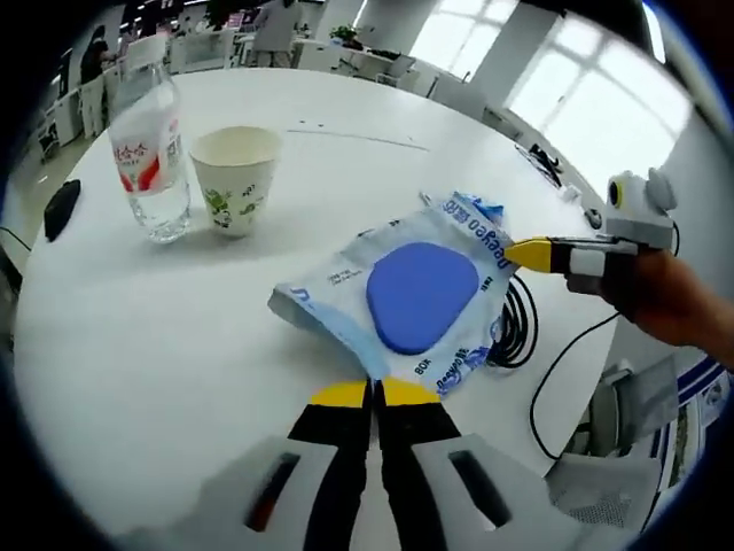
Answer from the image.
Query: Does pixel (x=337, y=370) lie farther from the camera than pixel (x=530, y=374)? Answer in JSON.
Result: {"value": false}
Query: Which is the closer of the two, pixel (x=549, y=342) or pixel (x=547, y=212)? Answer in JSON.
Result: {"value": "pixel (x=549, y=342)"}
Query: Which of pixel (x=395, y=204) and pixel (x=463, y=250) is the camera farther from? Answer in JSON.
Result: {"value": "pixel (x=395, y=204)"}
Query: If I'm looking through this camera, how far away is pixel (x=246, y=380)? I need it in mm. Answer in JSON.
Result: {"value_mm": 136}
